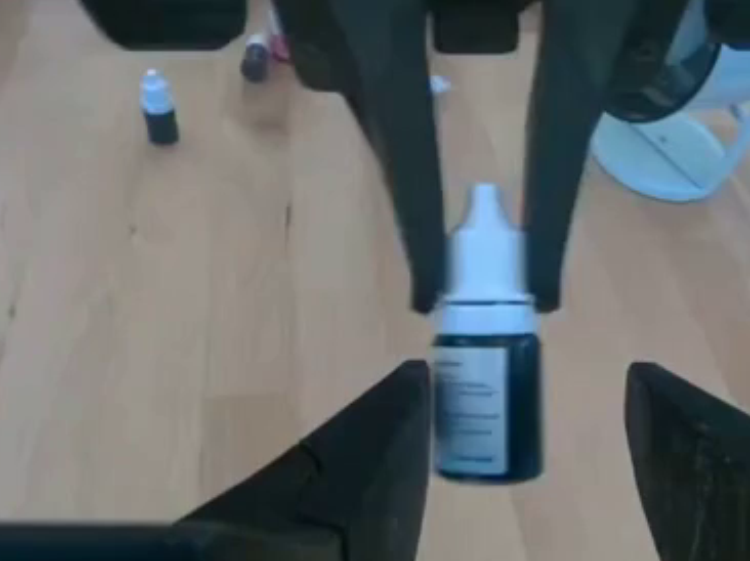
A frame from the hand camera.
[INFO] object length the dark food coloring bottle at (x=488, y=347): 5.3 centimeters
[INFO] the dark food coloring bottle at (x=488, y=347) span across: 1.7 centimeters
